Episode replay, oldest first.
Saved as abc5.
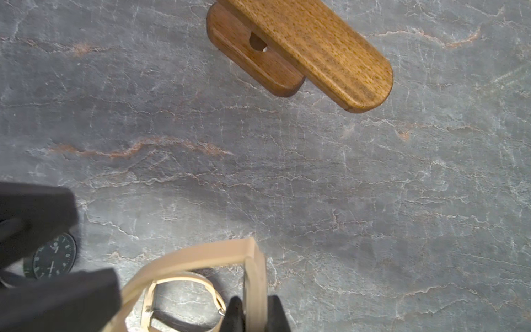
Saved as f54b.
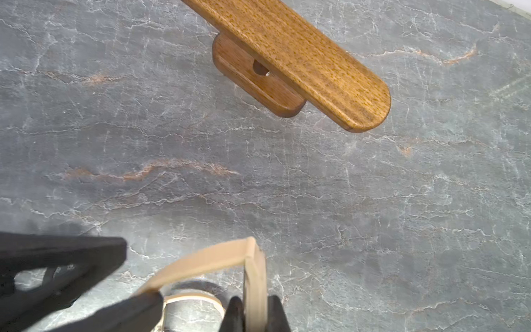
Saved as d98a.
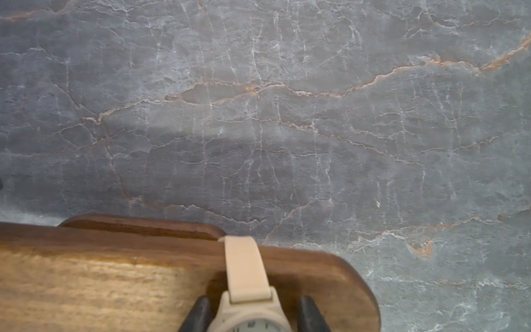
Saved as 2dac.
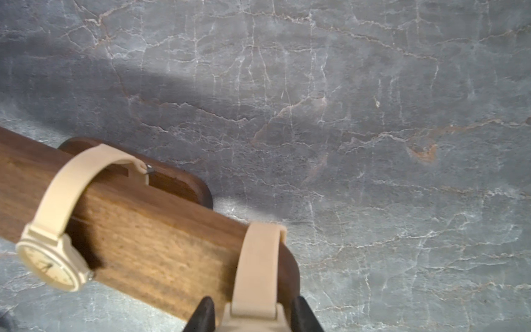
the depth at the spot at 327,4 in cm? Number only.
18.5
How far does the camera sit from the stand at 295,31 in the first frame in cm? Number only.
20.9
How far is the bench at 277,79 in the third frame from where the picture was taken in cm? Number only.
20.1
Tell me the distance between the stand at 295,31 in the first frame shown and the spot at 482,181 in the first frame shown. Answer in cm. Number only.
31.5
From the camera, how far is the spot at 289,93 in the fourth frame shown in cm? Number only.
18.5
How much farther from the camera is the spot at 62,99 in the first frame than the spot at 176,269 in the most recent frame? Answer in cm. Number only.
13.3
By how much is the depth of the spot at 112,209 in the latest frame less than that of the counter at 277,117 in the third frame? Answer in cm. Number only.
10.1
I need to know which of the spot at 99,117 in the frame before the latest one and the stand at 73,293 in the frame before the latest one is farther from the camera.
spot at 99,117 in the frame before the latest one
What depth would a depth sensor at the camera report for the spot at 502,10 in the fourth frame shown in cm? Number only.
18.0
